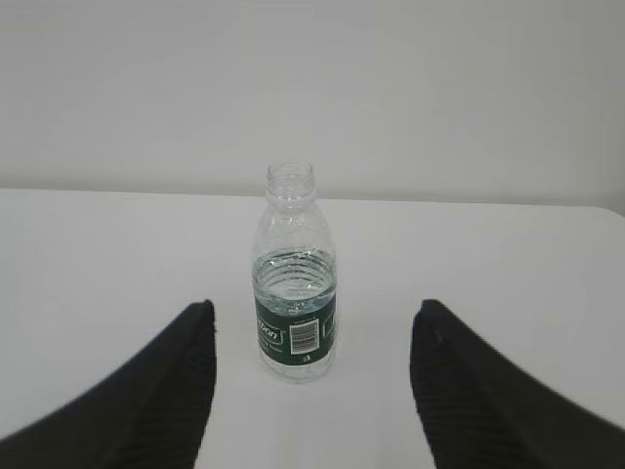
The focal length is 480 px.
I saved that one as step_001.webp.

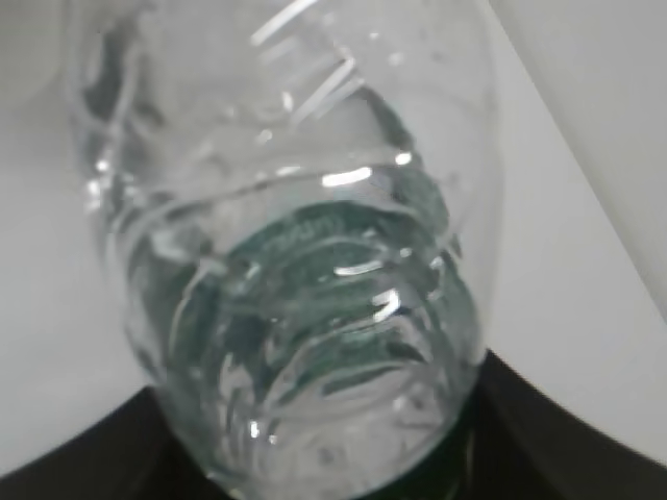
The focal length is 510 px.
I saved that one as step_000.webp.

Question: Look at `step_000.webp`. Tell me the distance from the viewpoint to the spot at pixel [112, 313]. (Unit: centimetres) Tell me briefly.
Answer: Close to 23.3 cm.

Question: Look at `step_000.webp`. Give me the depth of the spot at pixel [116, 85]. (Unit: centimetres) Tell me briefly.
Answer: It's 25.5 cm away.

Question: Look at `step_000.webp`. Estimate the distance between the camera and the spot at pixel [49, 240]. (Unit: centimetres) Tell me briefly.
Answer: It's about 22.9 cm away.

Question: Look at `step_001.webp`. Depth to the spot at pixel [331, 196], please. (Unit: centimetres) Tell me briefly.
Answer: I'd say 62.1 cm.

